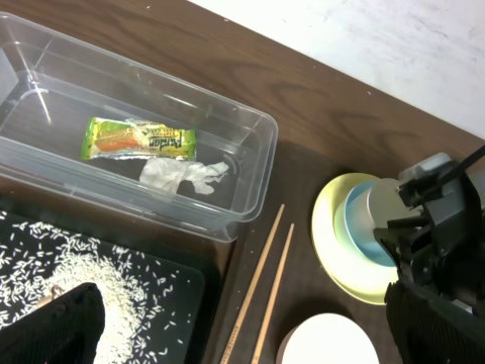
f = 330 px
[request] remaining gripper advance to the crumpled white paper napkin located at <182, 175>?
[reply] Approximately 28.9 centimetres.
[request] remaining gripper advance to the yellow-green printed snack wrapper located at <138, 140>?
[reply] Approximately 32.1 centimetres.
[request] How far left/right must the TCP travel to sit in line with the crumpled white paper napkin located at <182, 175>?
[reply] Close to 7.3 centimetres left.
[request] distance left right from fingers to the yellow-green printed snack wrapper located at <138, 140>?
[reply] 13.2 centimetres left, more or less.
